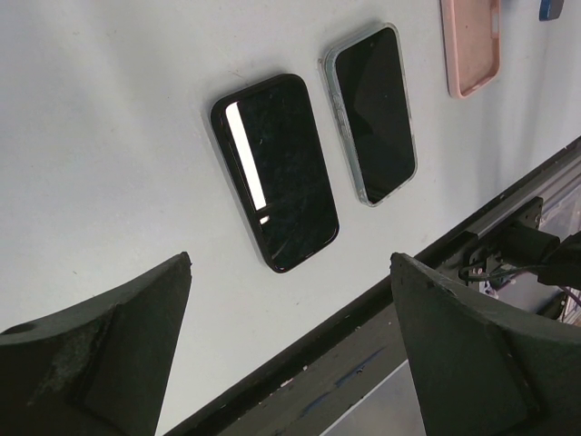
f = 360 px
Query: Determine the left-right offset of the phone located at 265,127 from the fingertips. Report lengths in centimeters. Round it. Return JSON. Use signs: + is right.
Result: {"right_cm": -2}
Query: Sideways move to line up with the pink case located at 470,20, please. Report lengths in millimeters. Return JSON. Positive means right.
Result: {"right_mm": 180}
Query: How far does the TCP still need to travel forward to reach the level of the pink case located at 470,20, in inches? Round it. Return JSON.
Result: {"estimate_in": 12}
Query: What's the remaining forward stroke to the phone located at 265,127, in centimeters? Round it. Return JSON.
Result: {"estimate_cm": 13}
